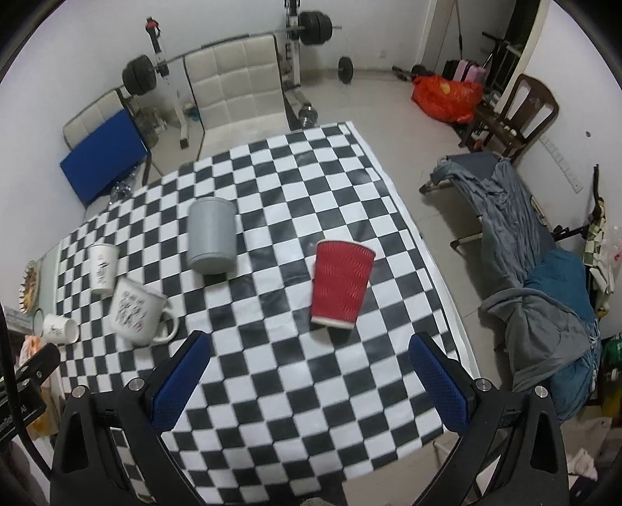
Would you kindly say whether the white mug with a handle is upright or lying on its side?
Upright
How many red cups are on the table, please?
One red cup
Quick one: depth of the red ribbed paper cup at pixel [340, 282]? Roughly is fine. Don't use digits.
thirty-one centimetres
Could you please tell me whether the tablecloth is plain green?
No, the tablecloth has a black and white checkered pattern.
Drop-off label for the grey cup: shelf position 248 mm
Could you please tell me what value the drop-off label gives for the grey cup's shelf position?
The label gives a shelf position of 248 mm.
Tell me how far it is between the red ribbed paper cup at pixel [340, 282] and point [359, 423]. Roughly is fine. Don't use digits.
twenty-two centimetres
